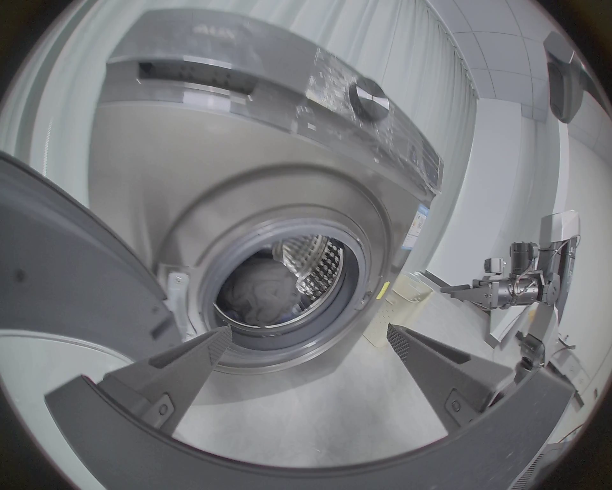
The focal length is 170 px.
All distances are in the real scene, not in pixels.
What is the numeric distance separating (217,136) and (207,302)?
0.659 feet

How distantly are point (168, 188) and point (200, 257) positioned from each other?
0.085 metres

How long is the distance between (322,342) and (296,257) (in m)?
0.264

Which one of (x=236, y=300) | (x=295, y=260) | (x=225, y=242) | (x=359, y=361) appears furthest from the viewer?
(x=359, y=361)

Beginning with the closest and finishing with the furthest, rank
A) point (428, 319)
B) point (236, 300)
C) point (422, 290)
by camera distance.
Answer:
point (236, 300), point (422, 290), point (428, 319)

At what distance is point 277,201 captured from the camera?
186 millimetres

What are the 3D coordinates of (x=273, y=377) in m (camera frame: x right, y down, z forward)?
(-0.091, 0.375, 0.385)

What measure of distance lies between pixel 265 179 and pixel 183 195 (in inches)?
3.34

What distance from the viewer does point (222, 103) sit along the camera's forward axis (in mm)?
108

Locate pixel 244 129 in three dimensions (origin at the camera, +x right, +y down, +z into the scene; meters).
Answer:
(-0.056, -0.106, 0.129)

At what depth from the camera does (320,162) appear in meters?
0.177

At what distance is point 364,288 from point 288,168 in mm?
303

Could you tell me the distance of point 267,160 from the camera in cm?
15.4

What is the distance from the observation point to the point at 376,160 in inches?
7.99

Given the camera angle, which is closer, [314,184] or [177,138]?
[177,138]

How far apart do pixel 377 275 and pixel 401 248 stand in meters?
0.083

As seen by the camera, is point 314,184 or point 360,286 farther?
point 360,286

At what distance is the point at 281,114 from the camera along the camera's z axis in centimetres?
13.2

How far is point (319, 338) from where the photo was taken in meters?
0.375

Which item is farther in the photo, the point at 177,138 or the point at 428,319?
the point at 428,319

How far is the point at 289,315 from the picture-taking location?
1.413 feet

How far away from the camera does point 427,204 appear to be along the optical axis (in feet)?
1.057

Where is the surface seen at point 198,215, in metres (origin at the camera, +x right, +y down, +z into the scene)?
(-0.112, -0.030, 0.153)
